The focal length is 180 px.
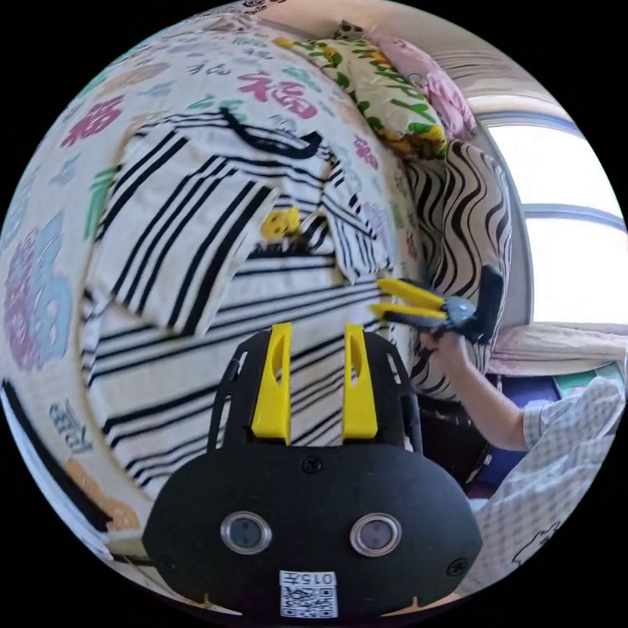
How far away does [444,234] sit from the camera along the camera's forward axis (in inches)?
19.72

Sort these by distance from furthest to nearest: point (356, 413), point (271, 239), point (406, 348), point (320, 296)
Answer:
1. point (406, 348)
2. point (320, 296)
3. point (271, 239)
4. point (356, 413)

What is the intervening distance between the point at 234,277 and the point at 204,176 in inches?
5.50

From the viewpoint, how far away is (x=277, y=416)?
66mm

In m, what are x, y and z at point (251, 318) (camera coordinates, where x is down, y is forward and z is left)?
(-0.002, 0.218, 0.081)

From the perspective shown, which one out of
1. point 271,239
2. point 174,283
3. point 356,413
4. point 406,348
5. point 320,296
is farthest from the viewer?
point 406,348

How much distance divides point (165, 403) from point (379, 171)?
0.730 meters

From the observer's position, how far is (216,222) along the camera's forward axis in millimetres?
179

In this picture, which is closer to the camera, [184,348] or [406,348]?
[184,348]

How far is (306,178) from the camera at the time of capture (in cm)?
26.1

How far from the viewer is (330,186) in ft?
0.976

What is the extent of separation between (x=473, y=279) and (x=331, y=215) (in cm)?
48.8

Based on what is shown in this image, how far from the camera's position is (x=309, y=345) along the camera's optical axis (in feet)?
0.915

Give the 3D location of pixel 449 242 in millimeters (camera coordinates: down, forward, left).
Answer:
(-258, 480, -436)

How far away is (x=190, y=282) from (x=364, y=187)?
1.453ft

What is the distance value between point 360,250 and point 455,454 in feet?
2.375

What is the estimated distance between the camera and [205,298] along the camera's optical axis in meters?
0.178

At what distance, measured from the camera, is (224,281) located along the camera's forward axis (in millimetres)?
192

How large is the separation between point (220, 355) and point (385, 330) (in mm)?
366

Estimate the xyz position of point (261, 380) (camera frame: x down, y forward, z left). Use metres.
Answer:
(0.028, 0.080, 0.026)

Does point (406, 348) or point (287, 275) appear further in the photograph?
point (406, 348)

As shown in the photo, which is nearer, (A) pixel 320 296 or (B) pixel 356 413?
(B) pixel 356 413

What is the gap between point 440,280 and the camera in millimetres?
527
